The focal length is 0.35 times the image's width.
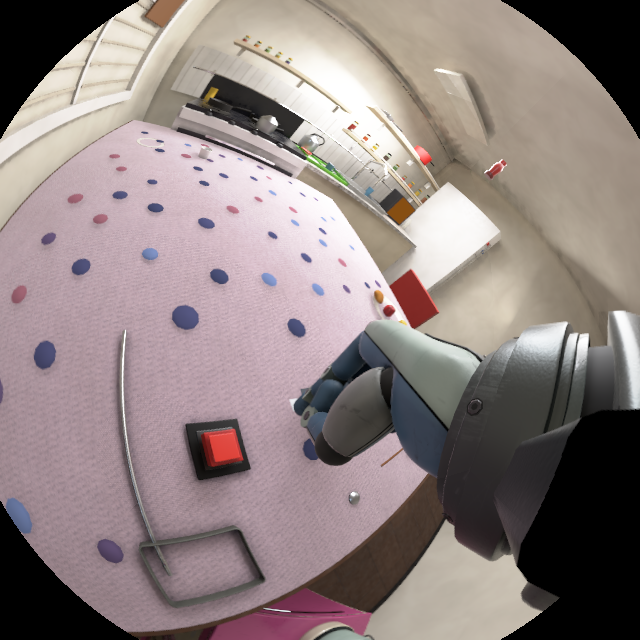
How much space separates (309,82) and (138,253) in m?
2.263

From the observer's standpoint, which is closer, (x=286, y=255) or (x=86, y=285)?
(x=86, y=285)

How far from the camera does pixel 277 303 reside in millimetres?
623

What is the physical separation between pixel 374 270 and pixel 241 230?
3.010 ft

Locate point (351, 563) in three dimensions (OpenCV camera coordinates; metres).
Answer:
(0.202, 1.564, 0.785)

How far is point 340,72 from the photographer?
4.660 ft

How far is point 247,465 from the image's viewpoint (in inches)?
12.59

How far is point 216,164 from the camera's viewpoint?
878mm

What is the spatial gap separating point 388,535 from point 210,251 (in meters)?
2.075

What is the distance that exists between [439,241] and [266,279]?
3.134 meters

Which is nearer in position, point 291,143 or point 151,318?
point 151,318

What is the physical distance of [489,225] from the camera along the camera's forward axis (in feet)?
7.416

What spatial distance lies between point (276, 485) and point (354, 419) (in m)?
0.394

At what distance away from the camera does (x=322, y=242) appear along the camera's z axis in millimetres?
1067

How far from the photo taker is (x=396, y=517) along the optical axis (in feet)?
3.939

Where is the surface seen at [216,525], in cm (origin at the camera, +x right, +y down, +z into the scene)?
(-17.0, 33.7, 22.2)

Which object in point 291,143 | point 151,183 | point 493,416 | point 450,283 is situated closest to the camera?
point 493,416

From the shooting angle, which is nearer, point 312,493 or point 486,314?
point 312,493

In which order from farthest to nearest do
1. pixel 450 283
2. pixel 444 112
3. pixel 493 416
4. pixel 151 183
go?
pixel 450 283
pixel 444 112
pixel 151 183
pixel 493 416

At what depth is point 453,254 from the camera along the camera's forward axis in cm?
268.8

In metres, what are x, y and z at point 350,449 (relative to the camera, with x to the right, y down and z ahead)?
(0.012, 0.050, 0.075)

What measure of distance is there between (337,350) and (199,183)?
2.808 feet

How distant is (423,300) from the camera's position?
1.625m
